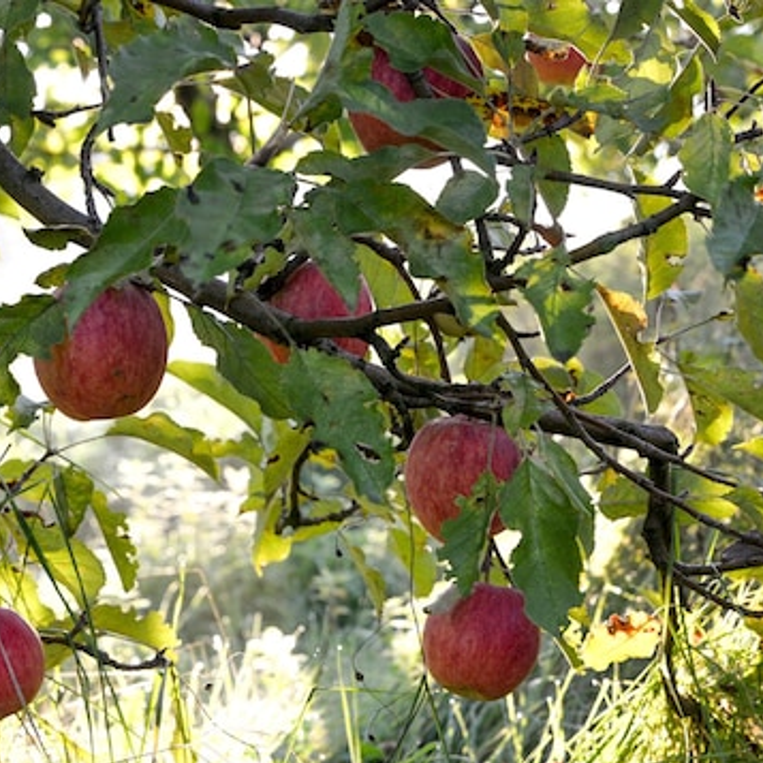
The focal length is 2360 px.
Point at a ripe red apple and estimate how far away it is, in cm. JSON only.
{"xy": [107, 357], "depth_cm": 122.0}
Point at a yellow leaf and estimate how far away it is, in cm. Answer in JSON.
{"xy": [623, 640], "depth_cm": 160.0}
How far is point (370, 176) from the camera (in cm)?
110.1
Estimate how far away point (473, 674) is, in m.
1.387
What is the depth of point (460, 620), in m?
1.390
